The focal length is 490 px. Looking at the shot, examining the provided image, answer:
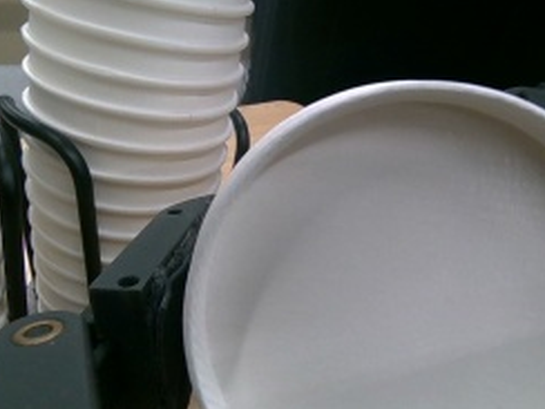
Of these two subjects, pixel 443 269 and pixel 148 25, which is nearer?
pixel 443 269

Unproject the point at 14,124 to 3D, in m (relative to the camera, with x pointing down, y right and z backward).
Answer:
(-0.031, -0.099, -0.203)

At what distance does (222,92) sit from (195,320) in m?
0.15

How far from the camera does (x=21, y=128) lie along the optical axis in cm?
20.1

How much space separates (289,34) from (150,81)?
4.572 feet

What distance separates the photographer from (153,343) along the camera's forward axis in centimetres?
7.7

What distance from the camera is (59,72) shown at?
7.50 inches

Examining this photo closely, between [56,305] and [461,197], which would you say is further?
[56,305]

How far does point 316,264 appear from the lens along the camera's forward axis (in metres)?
0.08

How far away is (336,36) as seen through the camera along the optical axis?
1.37m

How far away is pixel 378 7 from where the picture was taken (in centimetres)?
123.8

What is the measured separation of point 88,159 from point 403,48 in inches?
46.15

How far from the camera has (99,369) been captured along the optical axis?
72 millimetres

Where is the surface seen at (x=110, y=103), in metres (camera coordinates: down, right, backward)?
(-0.037, -0.059, -0.189)

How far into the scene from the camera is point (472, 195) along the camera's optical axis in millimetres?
78

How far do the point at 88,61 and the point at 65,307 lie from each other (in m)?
0.12

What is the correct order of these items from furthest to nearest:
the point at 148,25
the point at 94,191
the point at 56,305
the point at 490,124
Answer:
the point at 56,305 > the point at 94,191 > the point at 148,25 > the point at 490,124

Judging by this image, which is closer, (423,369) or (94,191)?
(423,369)

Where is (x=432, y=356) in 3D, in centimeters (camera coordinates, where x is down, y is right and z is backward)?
(2.6, 2.8, -8.0)

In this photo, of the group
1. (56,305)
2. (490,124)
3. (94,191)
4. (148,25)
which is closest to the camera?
(490,124)

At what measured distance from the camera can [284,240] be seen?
82 mm

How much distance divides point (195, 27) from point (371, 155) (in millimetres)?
126

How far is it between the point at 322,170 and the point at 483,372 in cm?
4.4
